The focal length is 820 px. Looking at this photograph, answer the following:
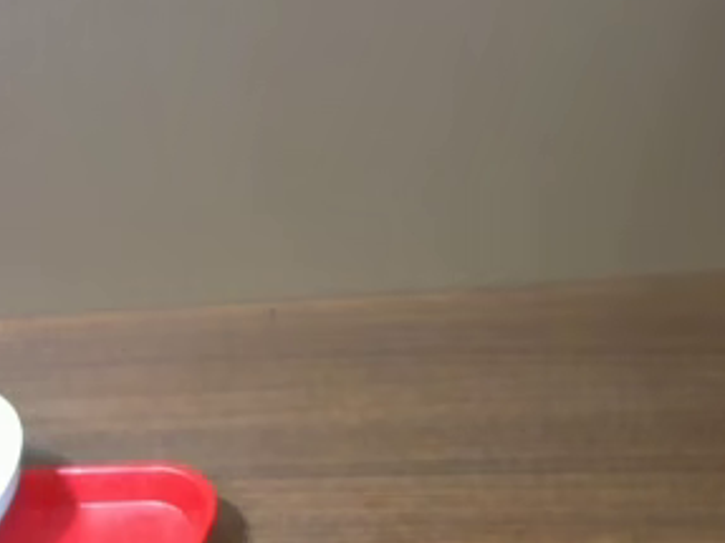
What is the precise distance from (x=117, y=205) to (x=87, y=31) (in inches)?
4.88

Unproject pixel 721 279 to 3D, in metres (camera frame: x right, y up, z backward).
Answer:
(0.261, -0.005, -0.574)

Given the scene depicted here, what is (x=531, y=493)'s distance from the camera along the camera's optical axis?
15.25 inches

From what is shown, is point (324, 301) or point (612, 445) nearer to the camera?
point (612, 445)

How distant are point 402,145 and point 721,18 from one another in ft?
0.74

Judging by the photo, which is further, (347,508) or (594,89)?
(594,89)

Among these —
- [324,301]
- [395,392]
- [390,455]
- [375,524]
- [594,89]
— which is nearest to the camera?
[375,524]

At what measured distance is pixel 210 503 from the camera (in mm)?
394

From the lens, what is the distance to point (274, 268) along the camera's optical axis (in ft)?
2.08

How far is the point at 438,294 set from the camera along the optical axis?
0.61m

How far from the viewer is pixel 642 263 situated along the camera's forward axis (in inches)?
23.39

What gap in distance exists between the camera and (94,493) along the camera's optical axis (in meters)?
0.42

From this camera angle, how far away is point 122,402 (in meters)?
0.52

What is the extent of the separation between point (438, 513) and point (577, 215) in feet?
0.93

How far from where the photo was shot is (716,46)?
0.53 meters

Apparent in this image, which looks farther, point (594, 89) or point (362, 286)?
point (362, 286)

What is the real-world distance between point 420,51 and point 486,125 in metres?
0.07

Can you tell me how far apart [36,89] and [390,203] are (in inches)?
10.20

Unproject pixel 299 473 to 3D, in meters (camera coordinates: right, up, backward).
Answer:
(-0.032, -0.105, -0.426)

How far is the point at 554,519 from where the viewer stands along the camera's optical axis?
1.207 ft

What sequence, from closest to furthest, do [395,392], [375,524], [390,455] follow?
[375,524]
[390,455]
[395,392]

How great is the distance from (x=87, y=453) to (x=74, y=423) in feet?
0.14

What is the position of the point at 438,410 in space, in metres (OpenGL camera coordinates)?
(0.044, -0.080, -0.465)
